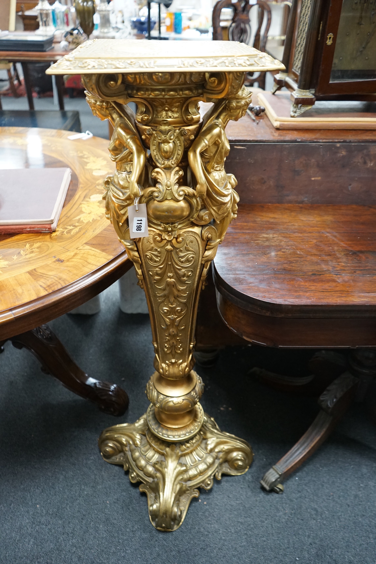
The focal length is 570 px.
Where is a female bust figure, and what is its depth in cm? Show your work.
Location: (215, 159)
Edge pixels: (220, 240), (223, 100)
Apparent size = √((223 − 220)² + (240 − 100)²) = 140 px
Real size ≈ 26.1 cm
Depth = focal length × real size ÷ apparent size = 570 × 26.1 ÷ 140 = 106.3 cm
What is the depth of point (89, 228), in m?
1.417
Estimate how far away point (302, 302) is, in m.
1.205
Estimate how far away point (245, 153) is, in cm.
152.9
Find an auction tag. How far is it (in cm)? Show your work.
Location: (137, 221)
Edge pixels: (137, 198), (138, 237)
Apparent size = √((138 − 137)² + (237 − 198)²) = 39 px
Real size ≈ 7.4 cm
Depth = focal length × real size ÷ apparent size = 570 × 7.4 ÷ 39 = 108.2 cm
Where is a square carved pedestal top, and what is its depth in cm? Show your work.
Location: (163, 57)
Edge pixels: (46, 71), (278, 61)
Apparent size = √((278 − 46)² + (71 − 61)²) = 232 px
Real size ≈ 39.6 cm
Depth = focal length × real size ÷ apparent size = 570 × 39.6 ÷ 232 = 97.3 cm
